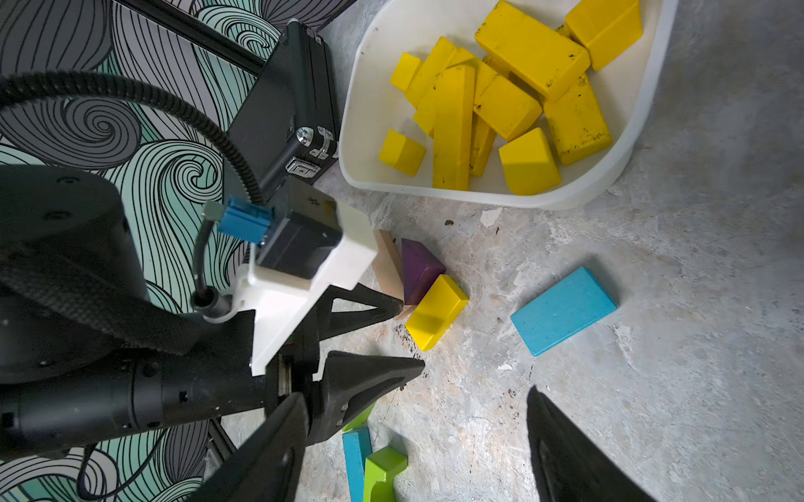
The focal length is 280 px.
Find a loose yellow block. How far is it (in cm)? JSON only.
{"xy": [437, 310], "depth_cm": 24.5}
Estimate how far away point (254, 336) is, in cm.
15.3
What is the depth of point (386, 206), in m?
0.326
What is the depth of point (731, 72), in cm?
15.6
